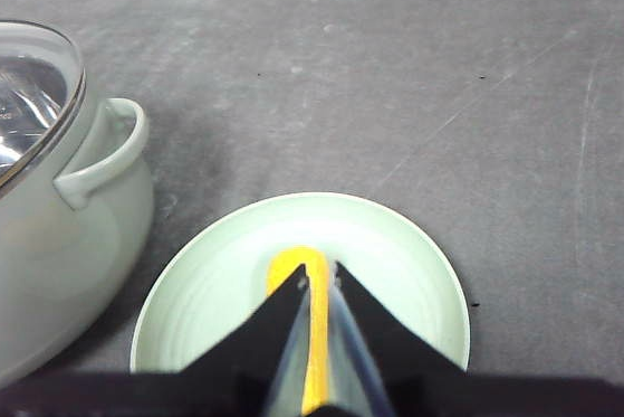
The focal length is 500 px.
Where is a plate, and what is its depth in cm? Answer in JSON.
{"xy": [208, 291], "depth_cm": 34.8}
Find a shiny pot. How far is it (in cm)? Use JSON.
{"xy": [55, 185], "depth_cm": 27.3}
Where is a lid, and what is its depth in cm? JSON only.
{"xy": [19, 70], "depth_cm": 38.1}
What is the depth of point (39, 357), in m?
0.302
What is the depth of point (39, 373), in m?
0.330
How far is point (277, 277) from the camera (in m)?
0.310
